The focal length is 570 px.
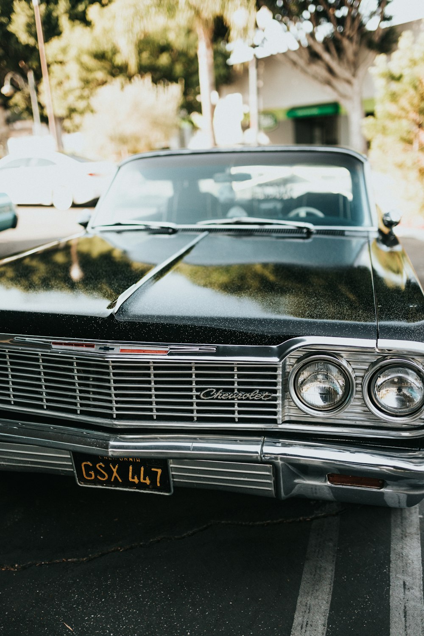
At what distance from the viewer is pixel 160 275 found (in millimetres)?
2576

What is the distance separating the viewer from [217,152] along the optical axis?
3768 millimetres

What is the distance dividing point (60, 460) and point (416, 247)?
7452mm

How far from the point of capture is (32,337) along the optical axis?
215 centimetres

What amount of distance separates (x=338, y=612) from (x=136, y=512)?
1042mm

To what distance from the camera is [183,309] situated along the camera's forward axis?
2.13 m

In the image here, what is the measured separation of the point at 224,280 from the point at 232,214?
1.16 m

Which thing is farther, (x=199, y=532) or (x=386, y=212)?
(x=386, y=212)

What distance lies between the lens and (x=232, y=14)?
16.8 m

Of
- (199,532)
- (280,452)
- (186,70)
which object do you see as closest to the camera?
(280,452)

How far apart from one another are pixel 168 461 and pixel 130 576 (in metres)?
0.56

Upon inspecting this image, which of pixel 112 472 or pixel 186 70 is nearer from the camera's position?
pixel 112 472

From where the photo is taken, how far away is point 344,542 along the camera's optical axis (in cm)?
250

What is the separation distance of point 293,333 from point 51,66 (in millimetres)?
30994

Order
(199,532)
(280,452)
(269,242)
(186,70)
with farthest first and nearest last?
(186,70) → (269,242) → (199,532) → (280,452)

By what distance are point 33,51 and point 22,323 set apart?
1277 inches

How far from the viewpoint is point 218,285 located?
7.89ft

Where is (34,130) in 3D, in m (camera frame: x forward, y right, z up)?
(34.81, -10.90, 11.54)

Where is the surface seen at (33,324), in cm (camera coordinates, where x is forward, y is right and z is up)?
(215, -68, -3)

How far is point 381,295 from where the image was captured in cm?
229

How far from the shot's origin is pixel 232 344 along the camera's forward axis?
2.00 m

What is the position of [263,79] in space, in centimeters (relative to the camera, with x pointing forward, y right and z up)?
(2831, 258, 1195)

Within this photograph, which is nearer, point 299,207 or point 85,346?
point 85,346
